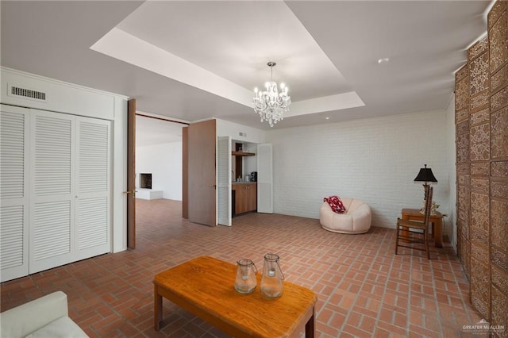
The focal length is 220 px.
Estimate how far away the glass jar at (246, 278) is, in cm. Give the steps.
Edges: (245, 258), (245, 293)
Actual size ≈ 25.0 cm
Size in the image = 293 - 258 = 35 px
Distance from the camera = focal length * actual size / size in the image = 220 * 25.0 / 35 = 157.1 cm
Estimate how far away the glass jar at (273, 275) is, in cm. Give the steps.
Edges: (273, 253), (271, 298)
Actual size ≈ 30.3 cm
Size in the image = sqrt((273 - 271)^2 + (298 - 253)^2) = 45 px
Distance from the camera = focal length * actual size / size in the image = 220 * 30.3 / 45 = 148.1 cm
